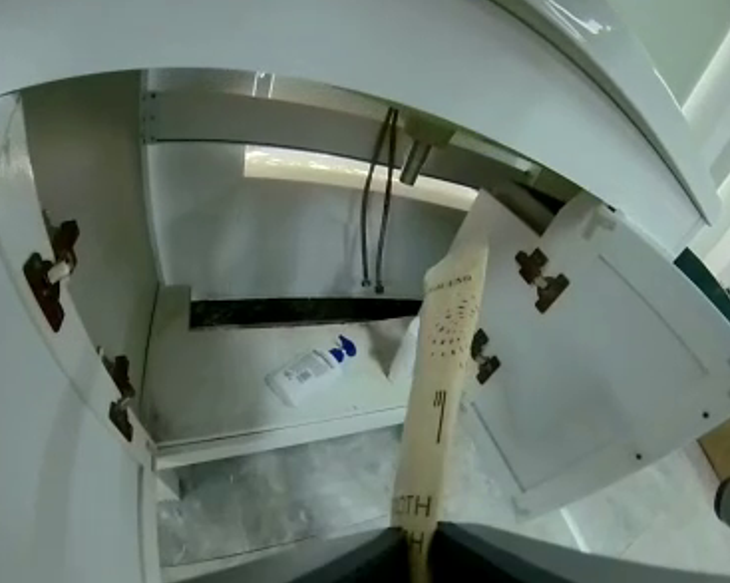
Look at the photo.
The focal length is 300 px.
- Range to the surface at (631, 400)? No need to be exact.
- 0.25 m
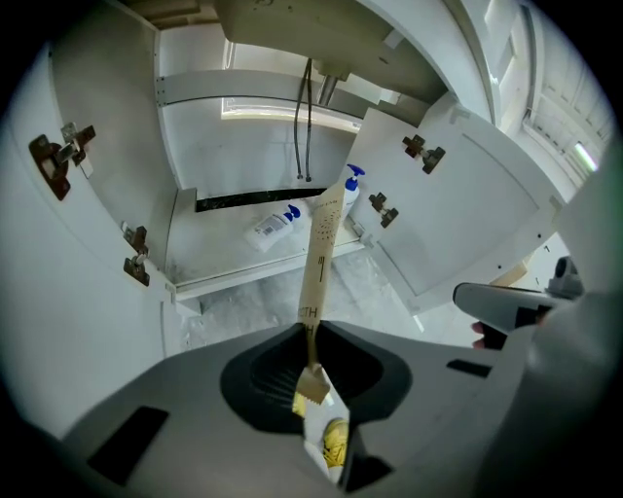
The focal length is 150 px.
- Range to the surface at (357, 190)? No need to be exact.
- 0.36 m
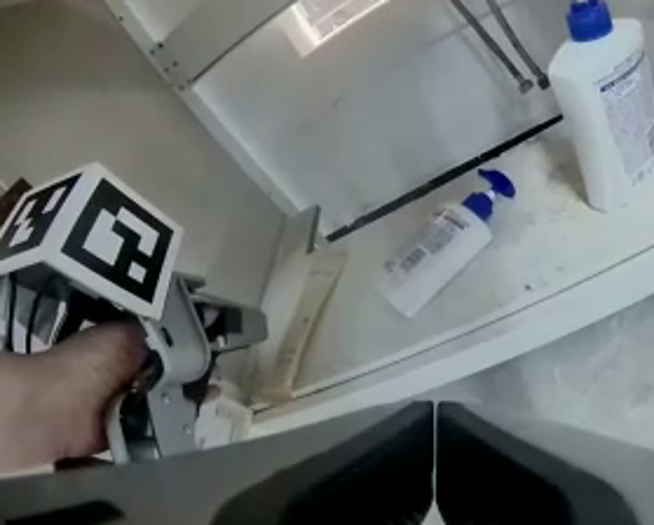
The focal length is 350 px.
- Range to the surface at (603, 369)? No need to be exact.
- 0.34 m
